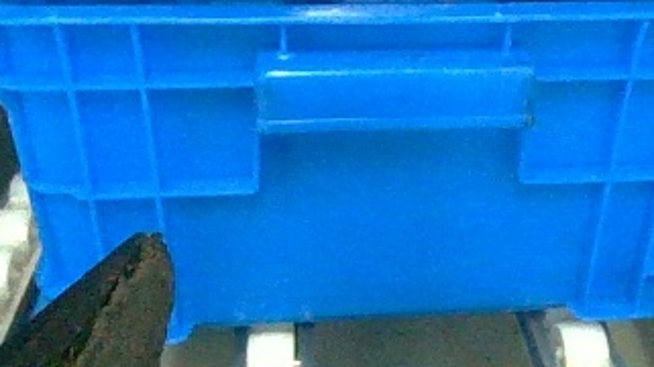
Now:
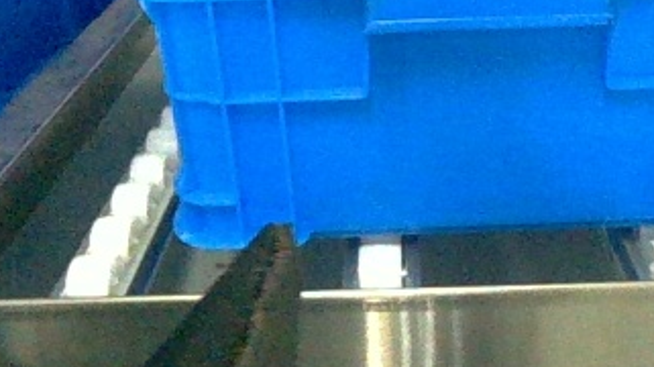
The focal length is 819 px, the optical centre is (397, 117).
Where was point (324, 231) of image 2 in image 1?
[209, 321]
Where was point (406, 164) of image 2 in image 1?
[300, 257]
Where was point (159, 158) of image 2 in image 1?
[23, 216]
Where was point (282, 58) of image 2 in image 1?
[159, 150]
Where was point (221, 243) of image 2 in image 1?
hidden
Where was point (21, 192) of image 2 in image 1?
out of view
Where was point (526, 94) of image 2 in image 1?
[433, 188]
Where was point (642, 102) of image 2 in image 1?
[556, 195]
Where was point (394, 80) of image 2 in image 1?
[288, 174]
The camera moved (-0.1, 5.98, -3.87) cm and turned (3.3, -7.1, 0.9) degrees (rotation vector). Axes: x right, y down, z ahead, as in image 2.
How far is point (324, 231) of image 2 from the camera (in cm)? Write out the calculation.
Match in image 1: (209, 321)
Lens distortion: small
Corrected for the turn = (209, 321) rotated by (-3.3, 7.1, -0.9) degrees = (315, 369)
Disparity in y = 369 - 231 = 138 px
Pixels from centre = 369 - 117 = 252 px
Depth = (focal length × move down - pixels from centre × move ahead) / disparity = (819 × 5.98 - 252 × (-3.87)) / 138 = (4897.62 - (-975.24)) / 138 = 5872.86 / 138 = 42.6 cm
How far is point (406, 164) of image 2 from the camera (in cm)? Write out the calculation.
Match in image 1: (300, 257)
Lens distortion: small
Corrected for the turn = (300, 257) rotated by (-3.3, 7.1, -0.9) degrees = (404, 306)
Disparity in y = 306 - 164 = 142 px
Pixels from centre = 306 - 117 = 189 px
Depth = (focal length × move down - pixels from centre × move ahead) / disparity = (819 × 5.98 - 189 × (-3.87)) / 142 = (4897.62 - (-731.43)) / 142 = 5629.05 / 142 = 39.6 cm
